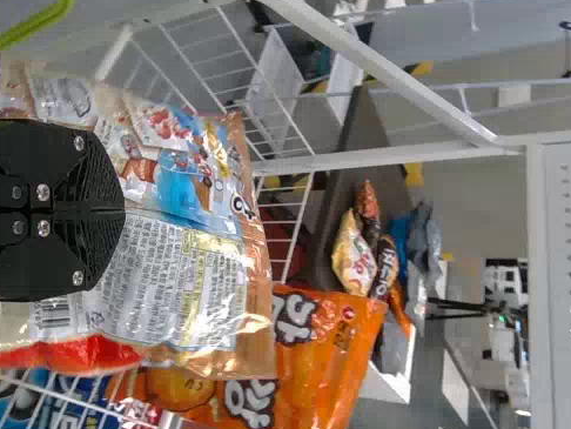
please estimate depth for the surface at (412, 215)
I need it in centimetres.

169 centimetres

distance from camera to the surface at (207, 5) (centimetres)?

42 centimetres

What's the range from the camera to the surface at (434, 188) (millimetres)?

2043 millimetres

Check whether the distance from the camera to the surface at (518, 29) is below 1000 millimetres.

nope

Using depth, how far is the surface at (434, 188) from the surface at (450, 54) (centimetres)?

68 centimetres

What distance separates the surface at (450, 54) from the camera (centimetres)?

220 centimetres

